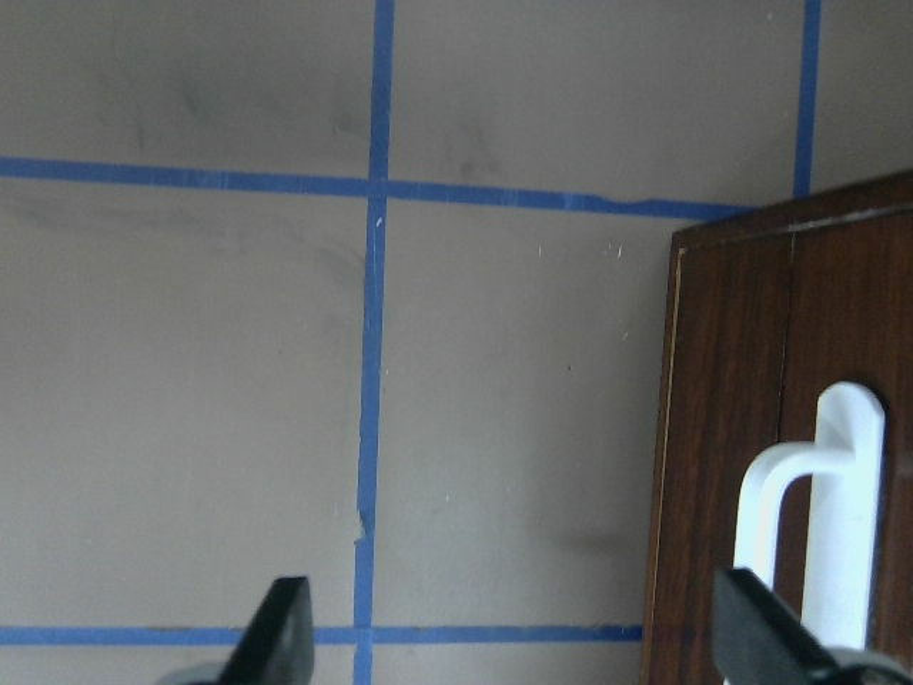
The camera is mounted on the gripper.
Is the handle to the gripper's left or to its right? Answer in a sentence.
From the hand's current position, the handle is to the right.
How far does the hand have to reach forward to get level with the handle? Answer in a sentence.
Depth-wise, along the approach, the handle lies in front of the fingers by 2.0 in.
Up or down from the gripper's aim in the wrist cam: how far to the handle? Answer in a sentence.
Aligning the fingers with the handle, as seen in the wrist camera, takes a vertical move of 0.6 in up.
